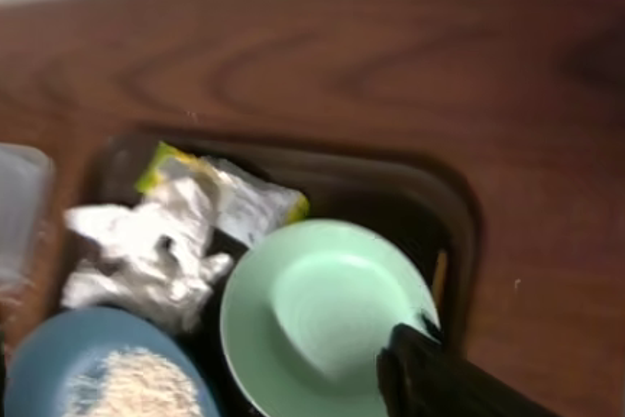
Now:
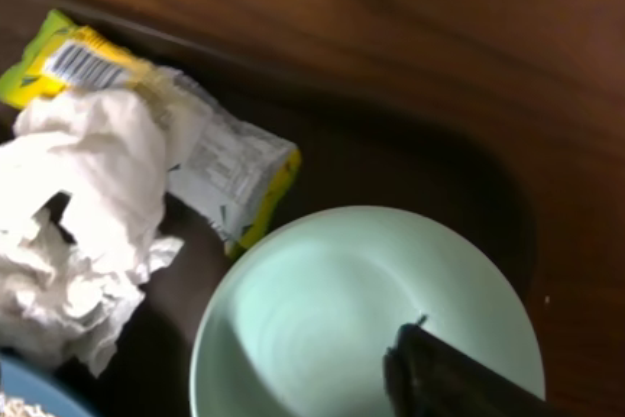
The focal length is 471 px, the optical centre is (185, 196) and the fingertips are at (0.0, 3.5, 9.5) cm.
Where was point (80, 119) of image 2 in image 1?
[165, 195]
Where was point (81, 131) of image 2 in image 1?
[166, 201]
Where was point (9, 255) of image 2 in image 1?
[145, 271]
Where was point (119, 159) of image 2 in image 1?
[183, 213]
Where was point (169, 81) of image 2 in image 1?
[216, 168]
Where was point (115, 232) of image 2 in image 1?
[186, 251]
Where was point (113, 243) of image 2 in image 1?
[187, 258]
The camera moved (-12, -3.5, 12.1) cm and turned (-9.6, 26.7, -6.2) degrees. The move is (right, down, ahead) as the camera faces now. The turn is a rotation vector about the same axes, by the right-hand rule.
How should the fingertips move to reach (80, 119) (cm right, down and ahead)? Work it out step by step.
In image 1: (165, 195)
Lens distortion: small
Corrected for the turn = (165, 195) rotated by (9.6, -26.7, 6.2) degrees = (-75, 92)
Parallax in x = -75 - 80 = -155 px
Pixels from centre = -75 - 185 = -260 px
Depth = (focal length · move right - pixels from centre · move ahead) / parallax = (471 · (-12) - (-260) · 12.1) / (-155) = (-5652 - (-3146)) / (-155) = -2506 / (-155) = 16.2 cm
Right of the camera = (x - centre x) · depth / focal length = (80 - 185) · 16.2 / 471 = -3.6 cm
Down from the camera = (y - centre y) · depth / focal length = (119 - 196) · 16.2 / 471 = -2.6 cm
From the fingertips = (right, down, depth) - fingertips = (-3.6, -2.6, 16.2) - (0.0, 3.5, 9.5) = (-3.6, -6.1, 6.7) cm
Between the fingers? no
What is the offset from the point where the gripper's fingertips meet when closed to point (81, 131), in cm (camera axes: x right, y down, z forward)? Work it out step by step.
In image 1: (166, 201)
Lens distortion: small
Corrected for the turn = (166, 201) rotated by (9.6, -26.7, 6.2) degrees = (-74, 99)
Parallax in x = -74 - 81 = -155 px
Pixels from centre = -74 - 185 = -259 px
Depth = (focal length · move right - pixels from centre · move ahead) / parallax = (471 · (-12) - (-259) · 12.1) / (-155) = (-5652 - (-3133.9)) / (-155) = -2518.1 / (-155) = 16.2 cm
Right of the camera = (x - centre x) · depth / focal length = (81 - 185) · 16.2 / 471 = -3.6 cm
Down from the camera = (y - centre y) · depth / focal length = (131 - 196) · 16.2 / 471 = -2.2 cm
From the fingertips = (right, down, depth) - fingertips = (-3.6, -2.2, 16.2) - (0.0, 3.5, 9.5) = (-3.6, -5.7, 6.7) cm
Between the fingers? no
